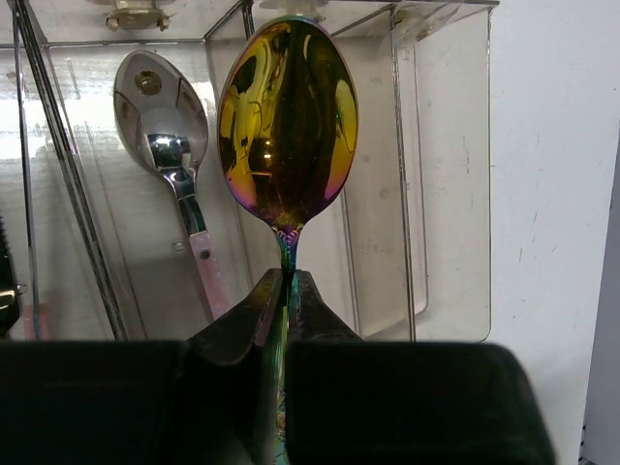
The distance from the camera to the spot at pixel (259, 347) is 7.6 cm.
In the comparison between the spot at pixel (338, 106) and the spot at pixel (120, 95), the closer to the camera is the spot at pixel (338, 106).
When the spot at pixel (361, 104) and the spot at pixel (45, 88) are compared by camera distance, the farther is the spot at pixel (361, 104).
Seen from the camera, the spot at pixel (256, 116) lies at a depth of 11.4 cm.
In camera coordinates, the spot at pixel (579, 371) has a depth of 51.2 cm.
